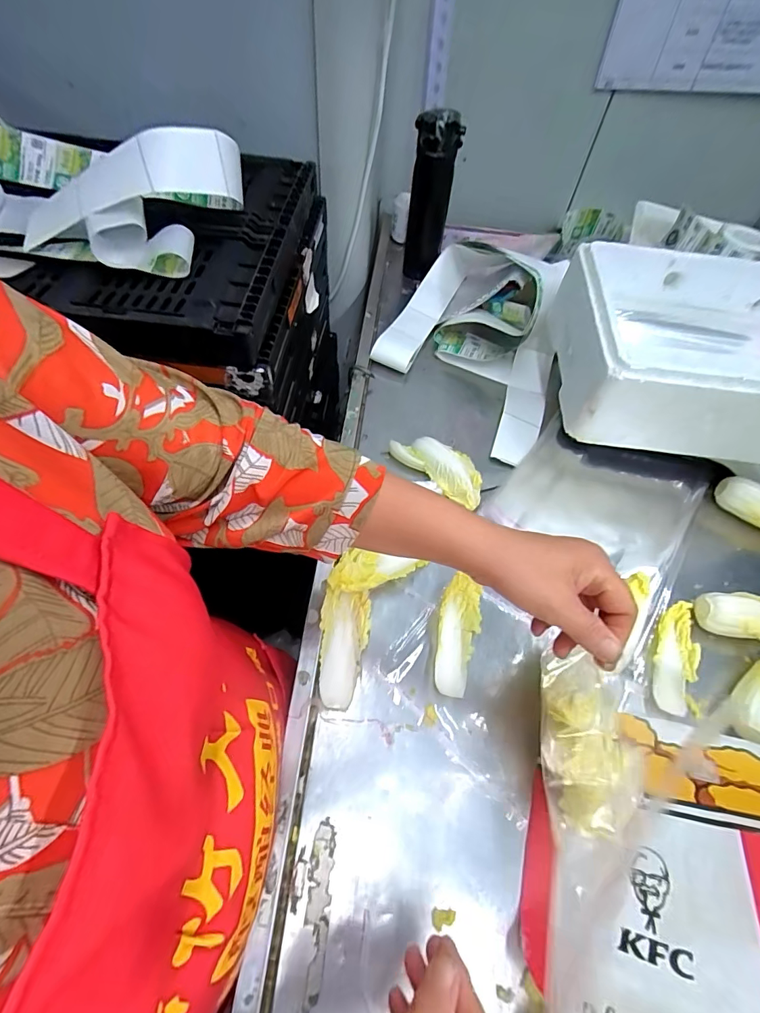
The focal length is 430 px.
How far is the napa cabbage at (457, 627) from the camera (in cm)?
46.4
